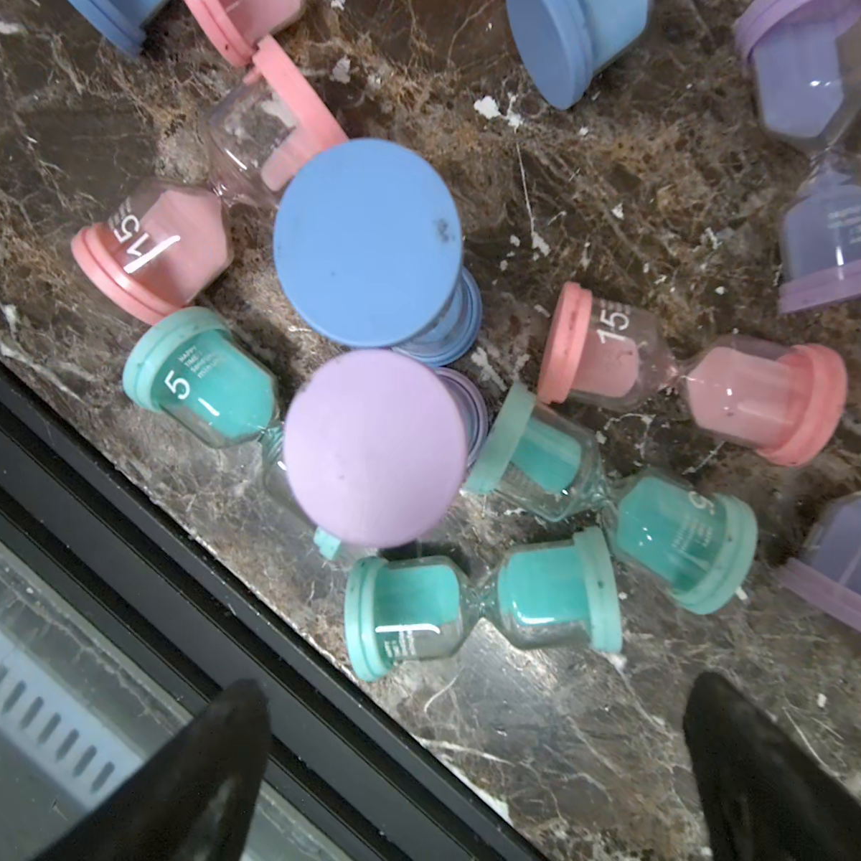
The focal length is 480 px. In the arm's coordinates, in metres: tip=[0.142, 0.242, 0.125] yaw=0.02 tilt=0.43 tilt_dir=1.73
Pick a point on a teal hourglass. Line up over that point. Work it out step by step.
Teal hourglass: at (483, 604)
Where the gripper would land: (497, 541)
Error right in the image ≈ -0.004 m
Error up in the image ≈ -0.017 m
Image right, in the arm's axes = (cos(yaw), sin(yaw)) = (cos(0.02), sin(0.02)) = (1.000, 0.020)
Image up, in the arm's axes = (-sin(yaw), cos(yaw)) = (-0.020, 1.000)
Move = error right × image right + error up × image up = -0.004 × (1.000, 0.020) + (-0.017) × (-0.020, 1.000) = (-0.004, -0.017) m
New position = tip + move = (0.142, 0.242) + (-0.004, -0.017) = (0.138, 0.225) m
Length of the move = √((-0.004)² + (-0.017)²) = 0.017 m
Lined up already (within 0.02 m)? 0.017 < 0.02, so yes
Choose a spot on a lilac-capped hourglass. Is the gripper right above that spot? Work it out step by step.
Lilac-capped hourglass: at (375, 448)
Where the gripper would land: (497, 541)
Error right in the image ≈ -0.025 m
Error up in the image ≈ 0.046 m
Image right, in the arm's axes = (cos(yaw), sin(yaw)) = (cos(0.02), sin(0.02)) = (1.000, 0.020)
Image up, in the arm's axes = (-sin(yaw), cos(yaw)) = (-0.020, 1.000)
Move = error right × image right + error up × image up = -0.025 × (1.000, 0.020) + 0.046 × (-0.020, 1.000) = (-0.026, 0.045) m
New position = tip + move = (0.142, 0.242) + (-0.026, 0.045) = (0.116, 0.287) m
Length of the move = √((-0.026)² + 0.045²) = 0.052 m
Lined up (within 0.02 m)? 0.052 ≥ 0.02, so no
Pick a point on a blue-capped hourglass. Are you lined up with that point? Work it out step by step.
Blue-capped hourglass: at (369, 241)
Where the gripper would land: (497, 541)
Error right in the image ≈ -0.026 m
Error up in the image ≈ 0.089 m
Image right, in the arm's axes = (cos(yaw), sin(yaw)) = (cos(0.02), sin(0.02)) = (1.000, 0.020)
Image up, in the arm's axes = (-sin(yaw), cos(yaw)) = (-0.020, 1.000)
Move = error right × image right + error up × image up = -0.026 × (1.000, 0.020) + 0.089 × (-0.020, 1.000) = (-0.028, 0.088) m
New position = tip + move = (0.142, 0.242) + (-0.028, 0.088) = (0.114, 0.330) m
Length of the move = √((-0.028)² + 0.088²) = 0.092 m
Lined up (within 0.02 m)? 0.092 ≥ 0.02, so no
